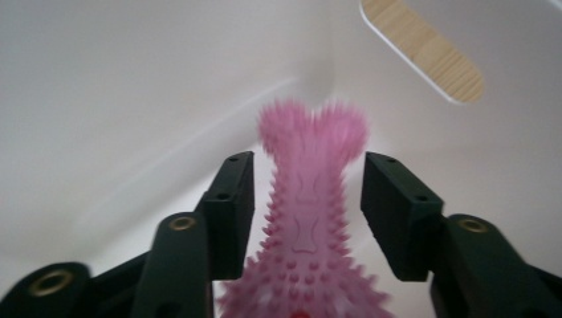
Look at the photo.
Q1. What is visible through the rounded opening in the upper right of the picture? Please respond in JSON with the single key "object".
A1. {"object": "wood-grain surface"}

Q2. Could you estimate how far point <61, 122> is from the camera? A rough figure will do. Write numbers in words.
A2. Six inches.

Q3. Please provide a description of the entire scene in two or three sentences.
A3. A pink, bone-shaped object covered in small spikes is positioned between two dark gripper fingers. The surroundings are smooth and white, resembling the interior of a bin, and a rounded opening at the upper right reveals a wood-grain surface.

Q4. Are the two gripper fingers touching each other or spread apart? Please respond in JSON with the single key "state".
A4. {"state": "spread apart"}

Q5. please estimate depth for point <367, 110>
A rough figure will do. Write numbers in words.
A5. Nine inches.

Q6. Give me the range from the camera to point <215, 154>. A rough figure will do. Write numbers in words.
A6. Nine inches.

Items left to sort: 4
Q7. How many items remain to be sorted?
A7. There are 4 items left to sort.

